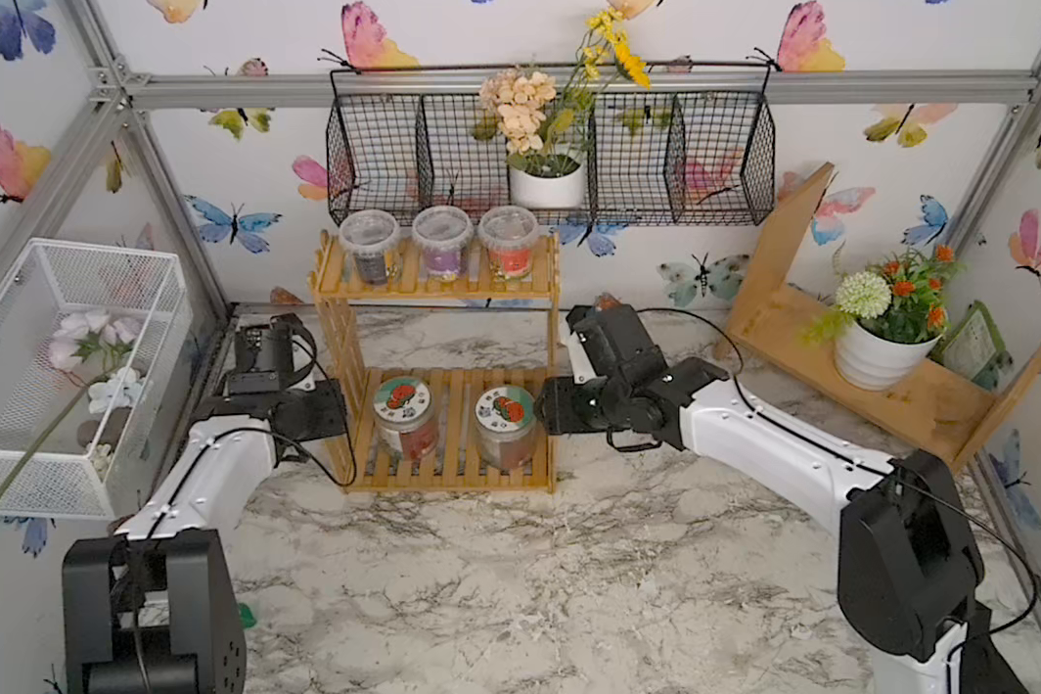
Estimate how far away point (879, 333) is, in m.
0.94
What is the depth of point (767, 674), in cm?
86.1
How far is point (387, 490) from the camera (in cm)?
101.0
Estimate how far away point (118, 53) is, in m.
0.93
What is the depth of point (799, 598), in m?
0.92
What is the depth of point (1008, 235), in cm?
105.4
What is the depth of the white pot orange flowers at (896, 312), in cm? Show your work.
Physical size ≈ 14.0 cm
Opposite edges: (857, 273), (935, 350)
Size in pixels = √((935 - 857)² + (350 - 273)²) = 110 px
Focal length ≈ 740 px
Distance = focal length · physical size / size in pixels = 740 · 14.0 / 110 = 94.2 cm
